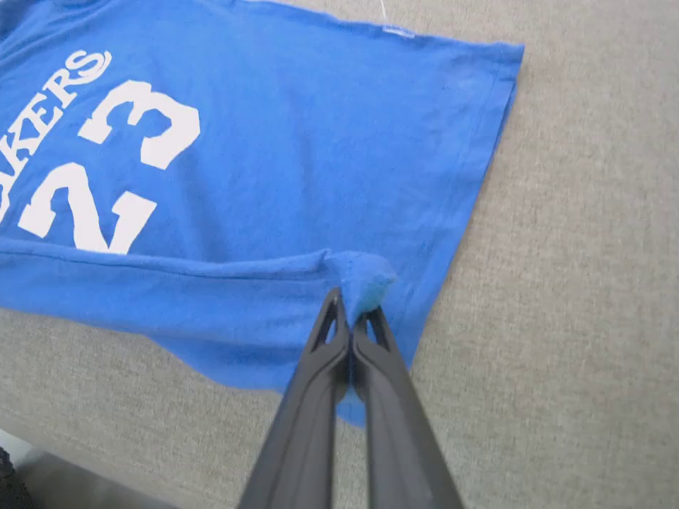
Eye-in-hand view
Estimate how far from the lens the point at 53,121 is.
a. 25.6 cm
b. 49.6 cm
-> a. 25.6 cm
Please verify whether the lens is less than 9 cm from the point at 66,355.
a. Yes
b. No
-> b. No
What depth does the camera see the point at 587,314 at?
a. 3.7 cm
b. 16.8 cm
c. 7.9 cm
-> b. 16.8 cm
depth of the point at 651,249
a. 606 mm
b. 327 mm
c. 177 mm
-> c. 177 mm
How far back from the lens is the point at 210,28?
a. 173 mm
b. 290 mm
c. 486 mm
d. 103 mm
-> b. 290 mm
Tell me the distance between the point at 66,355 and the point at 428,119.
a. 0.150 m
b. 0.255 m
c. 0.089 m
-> b. 0.255 m
